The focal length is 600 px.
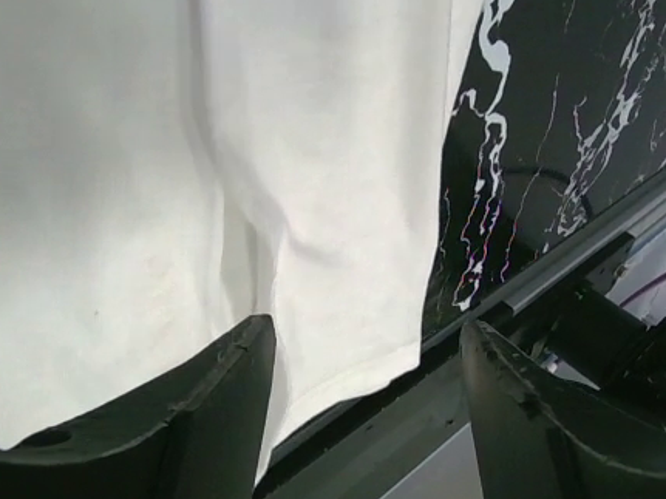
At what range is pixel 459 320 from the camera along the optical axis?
1.255 ft

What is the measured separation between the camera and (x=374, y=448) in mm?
396

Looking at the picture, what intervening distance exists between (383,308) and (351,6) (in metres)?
0.145

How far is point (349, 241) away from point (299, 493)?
7.39 inches

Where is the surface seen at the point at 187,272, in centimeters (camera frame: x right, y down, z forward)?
(-4.8, 0.8, 20.2)

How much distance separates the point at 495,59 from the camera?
0.834ft

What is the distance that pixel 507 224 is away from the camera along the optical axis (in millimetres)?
353

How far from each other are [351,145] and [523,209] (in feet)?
0.561

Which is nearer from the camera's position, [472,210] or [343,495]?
[472,210]

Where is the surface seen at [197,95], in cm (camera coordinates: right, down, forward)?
(-3.8, -4.3, 17.2)

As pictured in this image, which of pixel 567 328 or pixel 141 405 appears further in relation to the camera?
pixel 567 328

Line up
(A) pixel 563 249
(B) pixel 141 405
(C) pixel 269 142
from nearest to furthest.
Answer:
(B) pixel 141 405 → (C) pixel 269 142 → (A) pixel 563 249

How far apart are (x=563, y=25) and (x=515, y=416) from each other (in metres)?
0.236

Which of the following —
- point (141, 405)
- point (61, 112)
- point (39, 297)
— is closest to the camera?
point (141, 405)

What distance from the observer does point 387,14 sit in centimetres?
19.9

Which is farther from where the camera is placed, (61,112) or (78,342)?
(78,342)

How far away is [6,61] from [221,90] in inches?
2.21

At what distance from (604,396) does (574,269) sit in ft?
0.324

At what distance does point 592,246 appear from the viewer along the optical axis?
468mm

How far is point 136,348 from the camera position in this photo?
0.689ft

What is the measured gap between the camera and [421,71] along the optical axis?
0.724 ft

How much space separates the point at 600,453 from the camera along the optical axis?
0.213 feet

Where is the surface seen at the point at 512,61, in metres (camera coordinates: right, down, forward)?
(0.080, -0.084, 0.263)
